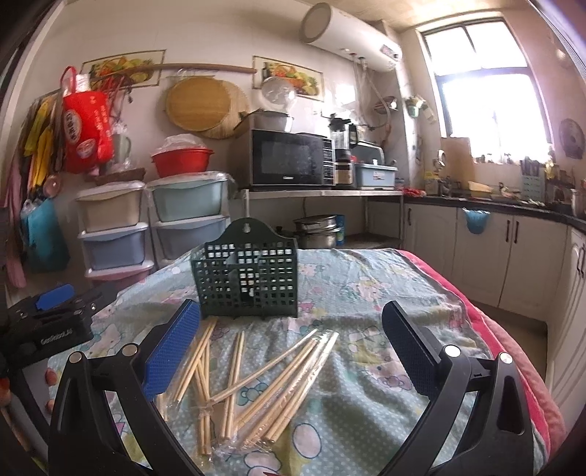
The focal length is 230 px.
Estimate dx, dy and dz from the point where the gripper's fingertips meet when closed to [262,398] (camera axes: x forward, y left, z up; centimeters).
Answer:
(6.2, 3.1, -12.7)

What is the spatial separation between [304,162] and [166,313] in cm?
91.7

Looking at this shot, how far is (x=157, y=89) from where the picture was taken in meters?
0.890

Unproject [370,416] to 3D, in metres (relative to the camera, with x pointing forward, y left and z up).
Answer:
(0.152, -0.074, -0.163)

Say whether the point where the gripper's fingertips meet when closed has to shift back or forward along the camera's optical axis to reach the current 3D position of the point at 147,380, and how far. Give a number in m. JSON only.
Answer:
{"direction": "back", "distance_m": 0.074}

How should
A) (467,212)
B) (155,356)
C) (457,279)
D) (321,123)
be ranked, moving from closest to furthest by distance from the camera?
(155,356), (467,212), (457,279), (321,123)

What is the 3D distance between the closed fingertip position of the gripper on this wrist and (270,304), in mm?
249

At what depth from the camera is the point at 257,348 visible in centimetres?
28.3

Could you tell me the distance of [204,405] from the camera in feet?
0.554

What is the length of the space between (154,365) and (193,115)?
129.7cm

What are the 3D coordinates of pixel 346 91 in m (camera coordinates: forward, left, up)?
(1.554, -0.467, 1.259)

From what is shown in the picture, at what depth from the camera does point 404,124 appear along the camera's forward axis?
158.1cm

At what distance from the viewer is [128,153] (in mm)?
903

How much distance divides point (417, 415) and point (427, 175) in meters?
2.096

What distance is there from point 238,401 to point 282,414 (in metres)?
0.050

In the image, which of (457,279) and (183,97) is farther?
(457,279)

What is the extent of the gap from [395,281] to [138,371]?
521mm

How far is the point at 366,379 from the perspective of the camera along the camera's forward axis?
209 mm

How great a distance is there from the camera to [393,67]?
1421 millimetres

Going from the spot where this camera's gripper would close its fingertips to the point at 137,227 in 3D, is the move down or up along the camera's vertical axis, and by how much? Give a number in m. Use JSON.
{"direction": "up", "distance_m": 0.090}

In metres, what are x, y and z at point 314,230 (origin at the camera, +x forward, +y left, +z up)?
(1.144, -0.120, 0.052)

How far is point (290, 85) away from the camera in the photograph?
4.038ft

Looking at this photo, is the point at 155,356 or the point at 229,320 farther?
the point at 229,320

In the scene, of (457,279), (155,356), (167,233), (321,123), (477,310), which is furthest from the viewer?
(321,123)

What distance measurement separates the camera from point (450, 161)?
1.483 meters

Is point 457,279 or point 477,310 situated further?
point 457,279

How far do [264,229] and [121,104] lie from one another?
1222 mm
